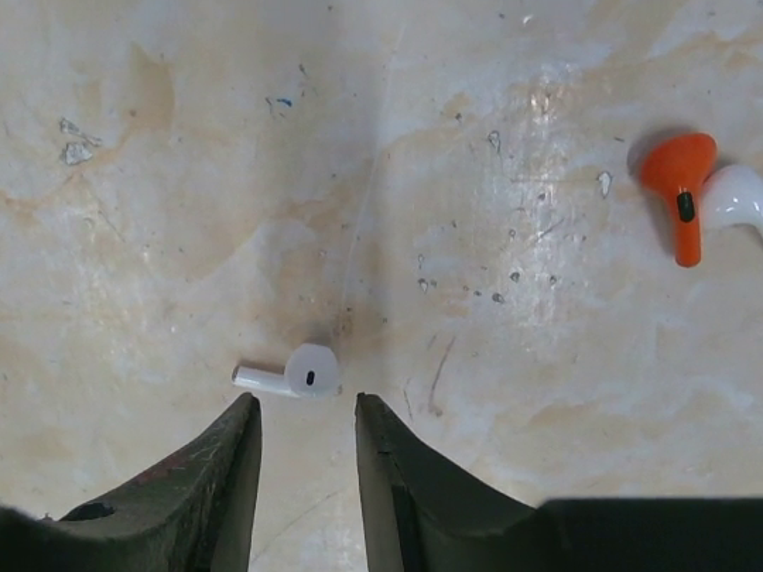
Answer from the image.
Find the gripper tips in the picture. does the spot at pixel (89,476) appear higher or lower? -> lower
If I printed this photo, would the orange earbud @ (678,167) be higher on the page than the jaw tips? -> yes
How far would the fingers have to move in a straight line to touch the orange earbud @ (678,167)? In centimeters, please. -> 10.6
